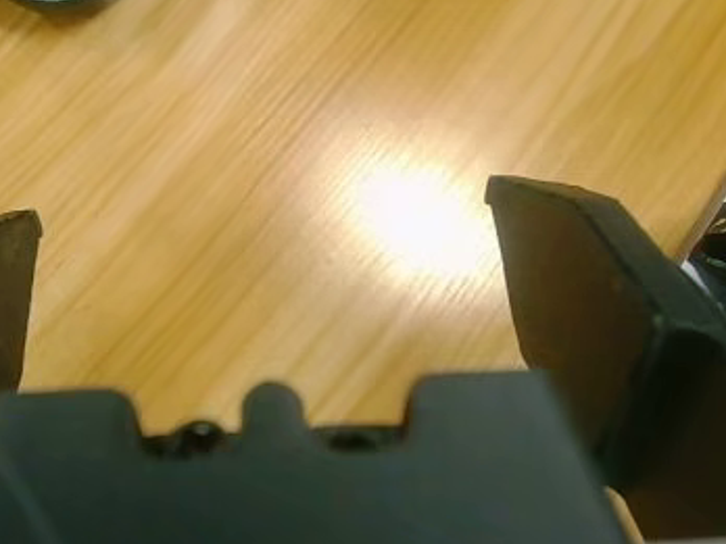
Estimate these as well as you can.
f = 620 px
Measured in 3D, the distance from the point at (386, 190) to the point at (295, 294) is 7 centimeters.
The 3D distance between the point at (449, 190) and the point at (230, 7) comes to 13 centimeters.
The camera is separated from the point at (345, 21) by 30 centimeters.
